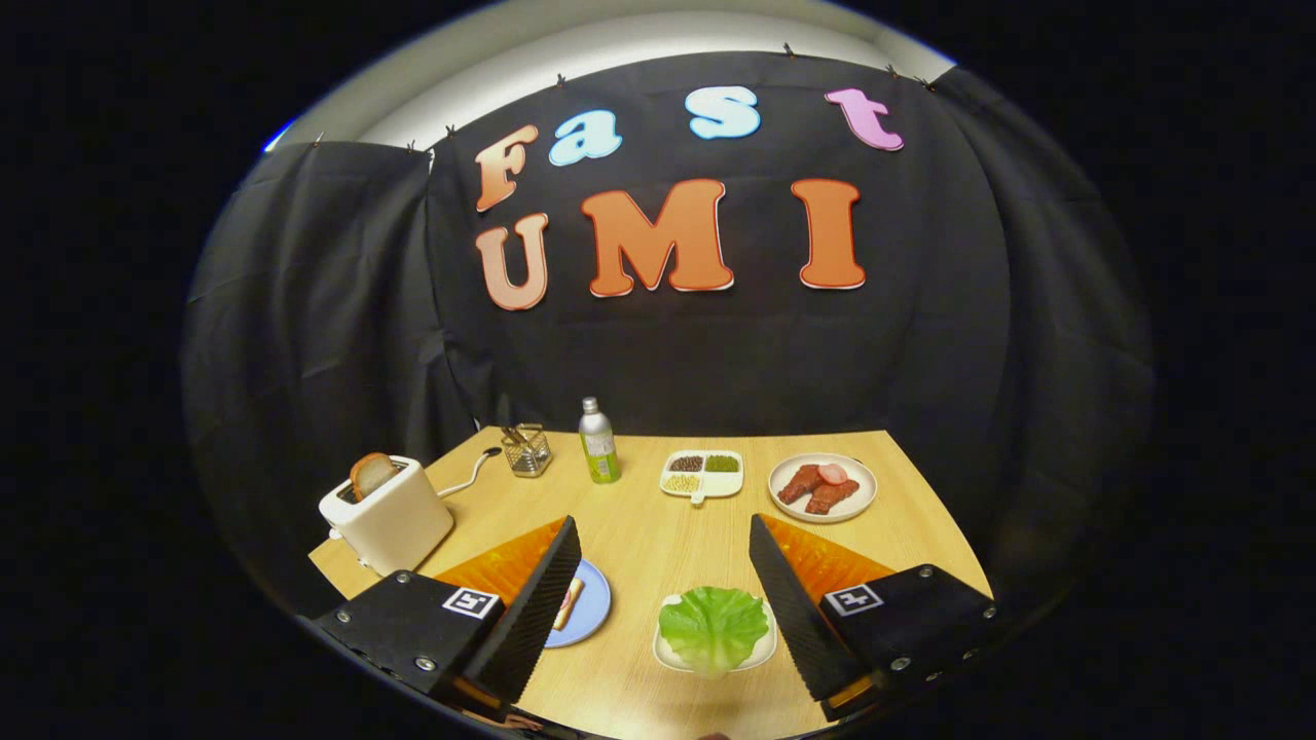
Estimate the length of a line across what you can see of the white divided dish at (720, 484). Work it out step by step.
True size ≈ 16.0 cm
Edge pixels: (660, 477), (743, 477)
Size in the image = 743 - 660 = 83 px
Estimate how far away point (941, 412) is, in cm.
68.0
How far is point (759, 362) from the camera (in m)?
0.796
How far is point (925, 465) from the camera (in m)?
0.727
